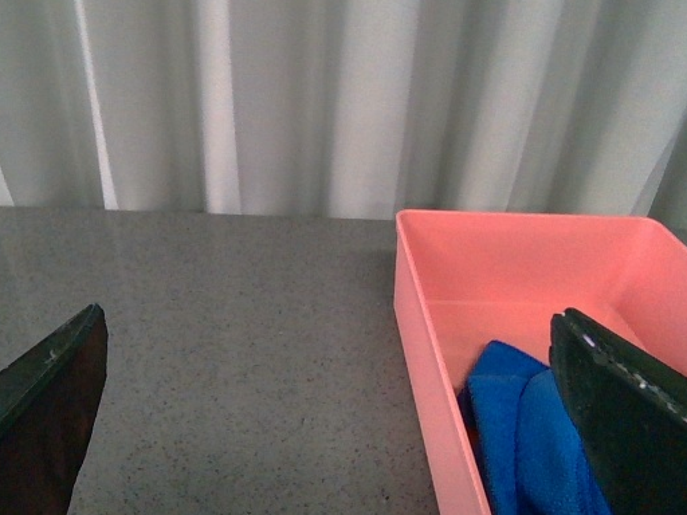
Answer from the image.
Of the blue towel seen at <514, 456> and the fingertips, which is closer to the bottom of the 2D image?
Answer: the blue towel seen at <514, 456>
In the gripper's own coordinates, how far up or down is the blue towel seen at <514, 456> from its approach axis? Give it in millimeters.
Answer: down: 238 millimeters
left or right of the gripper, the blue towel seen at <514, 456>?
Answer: right
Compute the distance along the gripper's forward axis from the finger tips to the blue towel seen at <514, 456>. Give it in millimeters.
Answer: about 135 millimeters
